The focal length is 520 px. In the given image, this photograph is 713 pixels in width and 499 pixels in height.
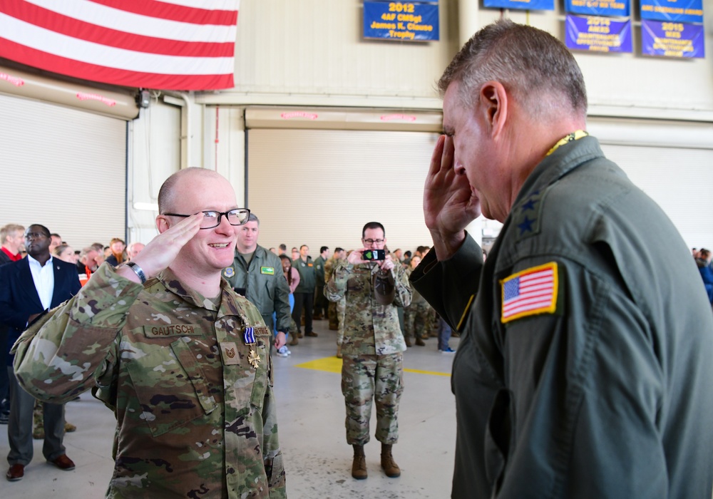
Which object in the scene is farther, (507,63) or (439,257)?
(439,257)

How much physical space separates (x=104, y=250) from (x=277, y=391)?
4.56m

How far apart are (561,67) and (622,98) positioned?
13.9m

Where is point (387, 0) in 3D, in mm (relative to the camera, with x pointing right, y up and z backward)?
(717, 5759, -11969)

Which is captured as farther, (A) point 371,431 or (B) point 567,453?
(A) point 371,431

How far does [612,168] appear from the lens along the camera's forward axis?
2.90ft

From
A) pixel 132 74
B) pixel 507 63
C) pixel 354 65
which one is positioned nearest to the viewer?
pixel 507 63

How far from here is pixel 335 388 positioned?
21.3 ft

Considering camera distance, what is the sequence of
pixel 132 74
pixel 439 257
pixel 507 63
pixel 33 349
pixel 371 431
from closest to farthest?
pixel 507 63
pixel 33 349
pixel 439 257
pixel 371 431
pixel 132 74

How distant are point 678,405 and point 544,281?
1.00ft

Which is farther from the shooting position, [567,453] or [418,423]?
[418,423]

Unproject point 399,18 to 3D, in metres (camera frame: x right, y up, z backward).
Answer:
(1.01, 5.39, -12.07)

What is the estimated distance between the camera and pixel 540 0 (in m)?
12.1

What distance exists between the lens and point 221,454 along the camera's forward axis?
65.1 inches

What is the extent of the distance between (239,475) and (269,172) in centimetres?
1115

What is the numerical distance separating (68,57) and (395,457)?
9169 mm

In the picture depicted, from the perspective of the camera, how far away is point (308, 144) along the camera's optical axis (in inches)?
491

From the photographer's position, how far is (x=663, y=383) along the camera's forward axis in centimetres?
70

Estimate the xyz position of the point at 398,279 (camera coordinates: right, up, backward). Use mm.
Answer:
(369, -258, -4508)

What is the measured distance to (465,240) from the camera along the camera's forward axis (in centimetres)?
152

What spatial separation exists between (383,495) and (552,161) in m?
3.35

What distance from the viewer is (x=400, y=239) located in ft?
42.2

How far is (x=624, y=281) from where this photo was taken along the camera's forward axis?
2.31 feet
